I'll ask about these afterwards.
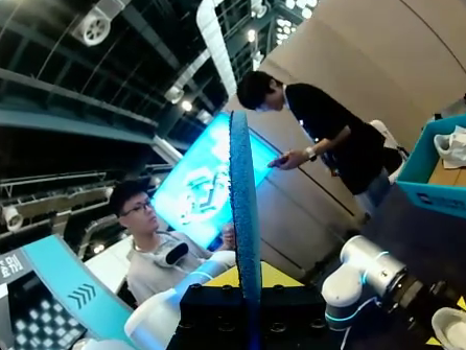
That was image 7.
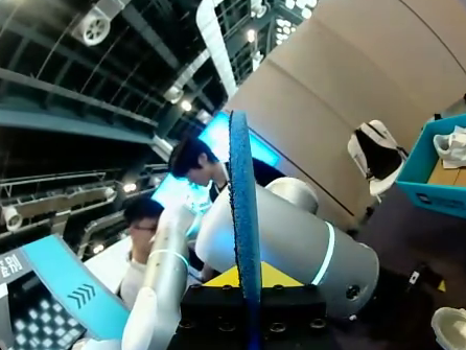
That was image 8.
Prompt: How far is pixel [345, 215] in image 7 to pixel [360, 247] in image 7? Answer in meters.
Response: 1.67 metres

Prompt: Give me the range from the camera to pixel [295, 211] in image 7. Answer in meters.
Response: 1.98 metres

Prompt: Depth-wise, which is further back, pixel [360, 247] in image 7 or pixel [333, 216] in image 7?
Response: pixel [333, 216] in image 7

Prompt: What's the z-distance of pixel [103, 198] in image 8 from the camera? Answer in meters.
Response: 7.13 metres

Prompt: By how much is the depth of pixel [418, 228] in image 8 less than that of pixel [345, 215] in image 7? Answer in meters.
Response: 1.42 metres

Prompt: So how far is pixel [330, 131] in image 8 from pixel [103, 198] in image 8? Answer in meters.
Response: 7.85 metres

